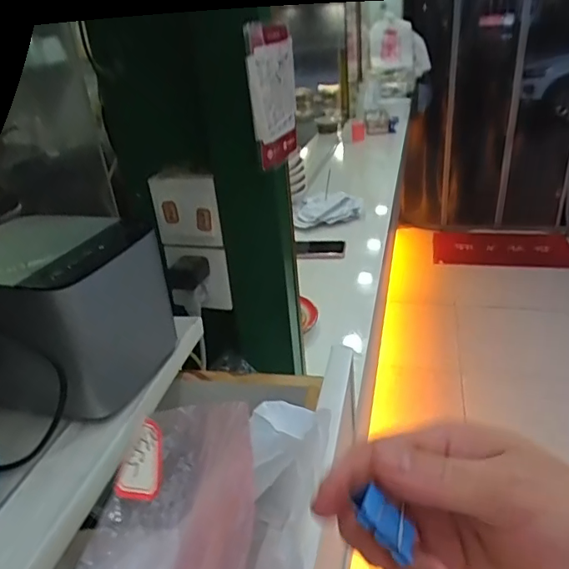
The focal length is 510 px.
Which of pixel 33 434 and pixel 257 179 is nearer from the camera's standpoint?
pixel 33 434

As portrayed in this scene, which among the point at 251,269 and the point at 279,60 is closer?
the point at 279,60

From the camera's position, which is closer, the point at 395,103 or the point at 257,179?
the point at 257,179

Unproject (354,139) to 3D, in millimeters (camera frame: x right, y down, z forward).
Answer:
(322, -669, 2364)

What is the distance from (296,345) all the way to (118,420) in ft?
1.108

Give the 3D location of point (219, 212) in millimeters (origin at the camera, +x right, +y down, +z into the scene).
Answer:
(-78, -86, 612)

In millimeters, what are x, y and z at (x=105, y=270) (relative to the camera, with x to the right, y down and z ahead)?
(-132, -10, 376)

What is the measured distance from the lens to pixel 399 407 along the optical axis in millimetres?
2051

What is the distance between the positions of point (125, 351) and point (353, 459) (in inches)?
9.12

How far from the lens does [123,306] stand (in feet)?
1.338

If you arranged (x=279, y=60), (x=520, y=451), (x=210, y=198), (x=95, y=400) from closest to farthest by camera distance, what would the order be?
1. (x=520, y=451)
2. (x=95, y=400)
3. (x=279, y=60)
4. (x=210, y=198)

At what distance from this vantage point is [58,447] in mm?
378

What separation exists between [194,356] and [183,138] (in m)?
0.294

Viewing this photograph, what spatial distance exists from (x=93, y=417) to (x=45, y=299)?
0.340 ft

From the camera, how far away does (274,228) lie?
24.10 inches

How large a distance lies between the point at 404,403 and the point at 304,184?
1.073 meters

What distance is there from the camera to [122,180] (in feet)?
2.262

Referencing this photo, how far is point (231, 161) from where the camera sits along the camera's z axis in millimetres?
575

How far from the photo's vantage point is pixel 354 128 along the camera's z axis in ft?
7.399

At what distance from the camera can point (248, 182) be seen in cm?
57.2

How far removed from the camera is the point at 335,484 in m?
0.247

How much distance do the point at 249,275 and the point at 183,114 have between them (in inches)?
8.19

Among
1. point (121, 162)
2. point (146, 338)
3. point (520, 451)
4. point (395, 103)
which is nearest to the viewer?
point (520, 451)
